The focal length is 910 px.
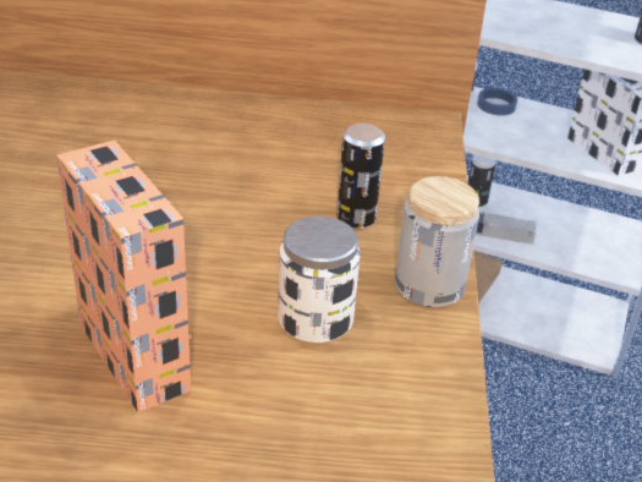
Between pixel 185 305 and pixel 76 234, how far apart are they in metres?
0.137

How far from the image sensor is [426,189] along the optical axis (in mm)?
1036

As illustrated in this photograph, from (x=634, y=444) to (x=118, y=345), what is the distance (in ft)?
5.000

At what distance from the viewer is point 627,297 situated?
96.06 inches

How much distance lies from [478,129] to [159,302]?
1384mm

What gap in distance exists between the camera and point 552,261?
2.149m

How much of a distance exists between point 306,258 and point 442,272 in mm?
179

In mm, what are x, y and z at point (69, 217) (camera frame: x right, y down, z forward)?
(-252, -24, 924)

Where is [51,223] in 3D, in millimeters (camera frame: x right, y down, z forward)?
(-341, -23, 1173)

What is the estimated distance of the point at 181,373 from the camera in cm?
93.4

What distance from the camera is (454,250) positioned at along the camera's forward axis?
102.4cm

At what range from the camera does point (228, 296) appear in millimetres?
1079

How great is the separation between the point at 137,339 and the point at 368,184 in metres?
0.399

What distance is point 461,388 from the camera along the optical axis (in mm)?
979

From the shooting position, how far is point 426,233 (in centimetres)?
101.4

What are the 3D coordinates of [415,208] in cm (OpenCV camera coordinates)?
(10.5, -3.6, 101.5)

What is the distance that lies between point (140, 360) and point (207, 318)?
165mm

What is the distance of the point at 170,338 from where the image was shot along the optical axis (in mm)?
897
